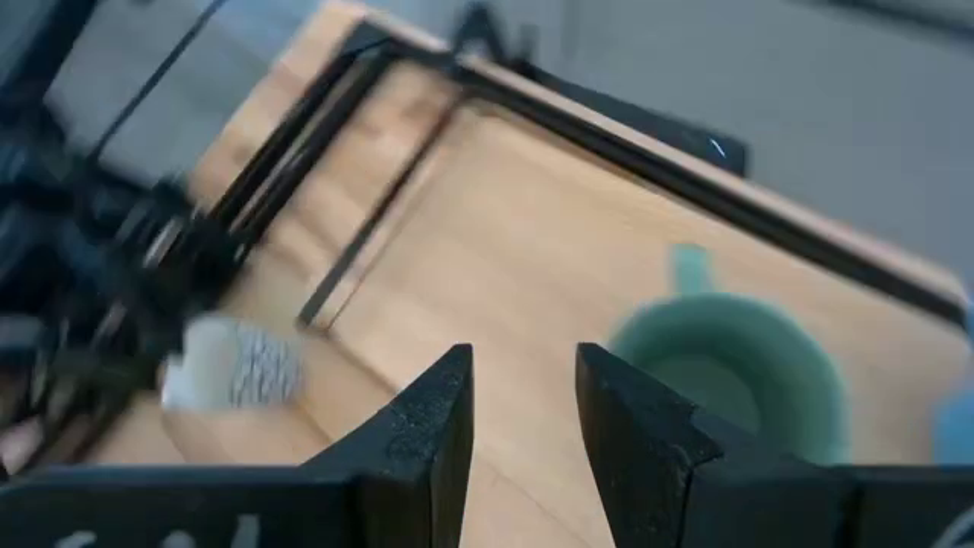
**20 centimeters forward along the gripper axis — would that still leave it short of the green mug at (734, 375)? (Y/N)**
N

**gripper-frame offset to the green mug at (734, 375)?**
It's 12.6 centimeters right, 8.7 centimeters down and 13.3 centimeters forward in the gripper's frame.

